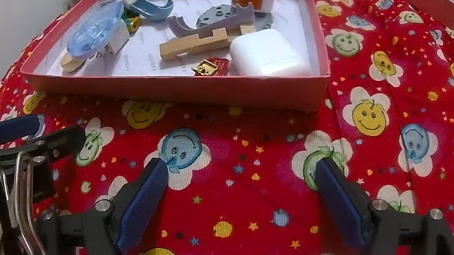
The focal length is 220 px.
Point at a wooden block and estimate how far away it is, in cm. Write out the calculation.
Location: (191, 45)
Edge pixels: (159, 52), (228, 36)
Size in the image = sqrt((228 - 159)^2 + (52 - 36)^2) = 71 px
Physical size: about 5.4 cm
Distance from the camera = focal length * physical size / size in the image = 220 * 5.4 / 71 = 16.7 cm
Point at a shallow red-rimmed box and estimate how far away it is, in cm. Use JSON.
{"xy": [302, 94], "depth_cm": 12.1}
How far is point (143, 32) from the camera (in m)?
0.197
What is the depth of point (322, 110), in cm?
13.9
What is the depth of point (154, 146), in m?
0.127
